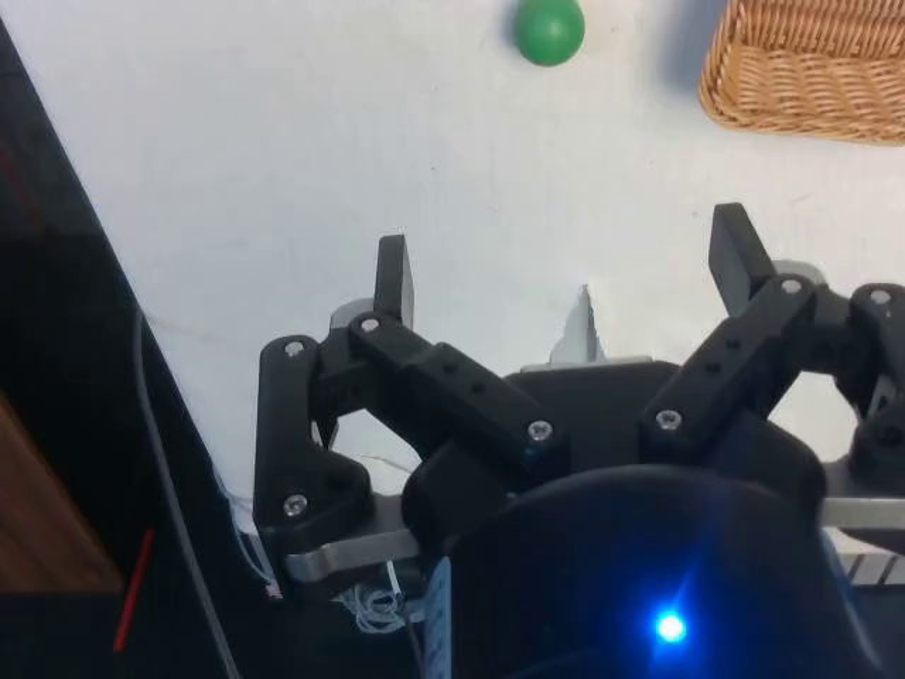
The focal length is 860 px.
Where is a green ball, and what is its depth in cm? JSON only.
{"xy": [547, 28], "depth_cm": 50.9}
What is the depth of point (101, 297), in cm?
153.3
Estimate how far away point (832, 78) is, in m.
0.54
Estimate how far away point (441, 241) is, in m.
0.67
